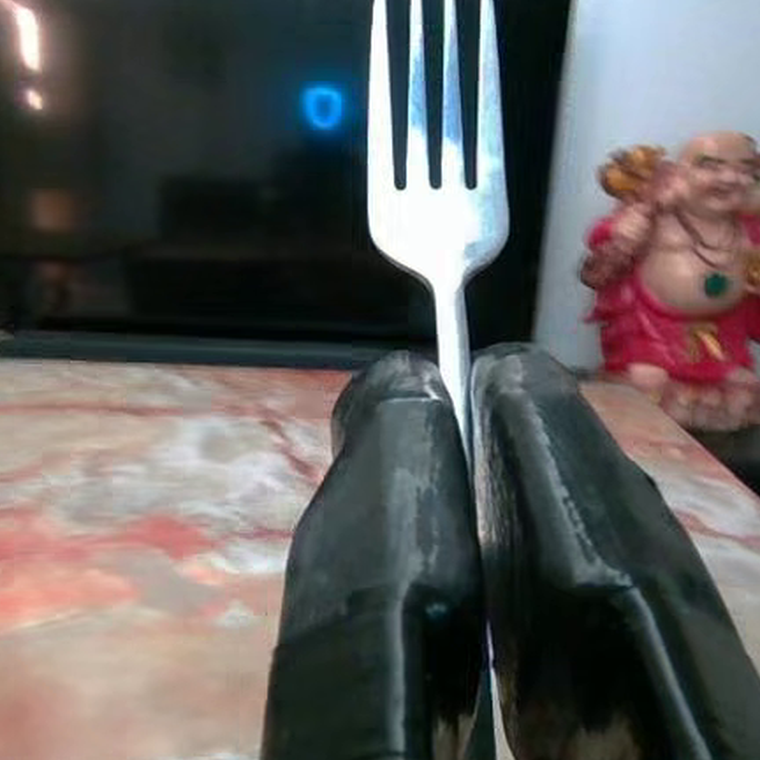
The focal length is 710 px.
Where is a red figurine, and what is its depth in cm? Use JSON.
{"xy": [690, 277], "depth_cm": 107.5}
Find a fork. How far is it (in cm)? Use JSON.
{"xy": [440, 233], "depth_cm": 11.2}
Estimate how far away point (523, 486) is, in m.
0.07
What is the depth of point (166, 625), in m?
0.35
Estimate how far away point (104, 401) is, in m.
0.67
